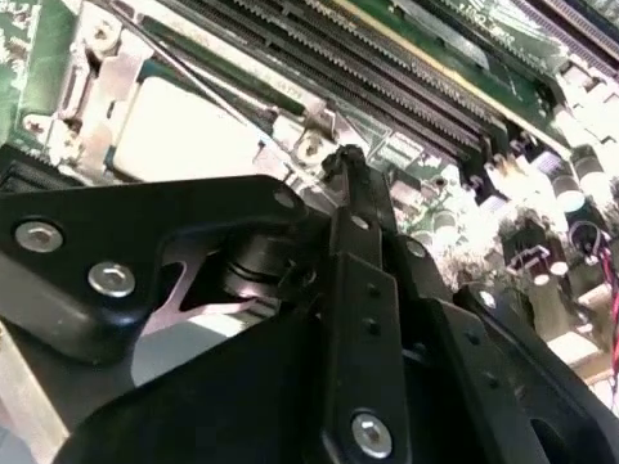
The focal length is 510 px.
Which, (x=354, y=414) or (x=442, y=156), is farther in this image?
(x=442, y=156)

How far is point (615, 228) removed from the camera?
0.583 ft

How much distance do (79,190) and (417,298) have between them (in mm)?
68

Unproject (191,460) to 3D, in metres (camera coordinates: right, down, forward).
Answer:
(-0.014, 0.027, 0.060)

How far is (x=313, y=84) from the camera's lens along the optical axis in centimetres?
15.3

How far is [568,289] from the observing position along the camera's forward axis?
193mm

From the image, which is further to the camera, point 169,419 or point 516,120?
point 516,120

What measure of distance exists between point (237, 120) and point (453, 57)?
70 mm

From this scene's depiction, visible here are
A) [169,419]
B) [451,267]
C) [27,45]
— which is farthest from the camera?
[451,267]

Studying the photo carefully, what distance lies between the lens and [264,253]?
0.112 metres

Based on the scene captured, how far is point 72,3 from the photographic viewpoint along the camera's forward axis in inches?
5.60

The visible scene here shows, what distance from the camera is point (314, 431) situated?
65mm

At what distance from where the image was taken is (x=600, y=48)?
0.126 metres

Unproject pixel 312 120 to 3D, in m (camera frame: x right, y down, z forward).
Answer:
(0.001, -0.035, 0.160)

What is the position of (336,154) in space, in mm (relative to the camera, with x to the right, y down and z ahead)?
(8, -24, 155)

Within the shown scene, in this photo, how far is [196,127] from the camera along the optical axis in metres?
0.160

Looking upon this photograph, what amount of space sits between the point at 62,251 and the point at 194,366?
0.086ft

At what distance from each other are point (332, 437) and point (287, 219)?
56 millimetres

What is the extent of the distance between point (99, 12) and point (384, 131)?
0.090 meters

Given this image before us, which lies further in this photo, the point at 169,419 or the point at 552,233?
the point at 552,233

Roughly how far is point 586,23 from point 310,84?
75mm

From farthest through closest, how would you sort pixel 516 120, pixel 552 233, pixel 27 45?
1. pixel 552 233
2. pixel 27 45
3. pixel 516 120

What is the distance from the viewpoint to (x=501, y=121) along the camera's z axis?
0.151 m
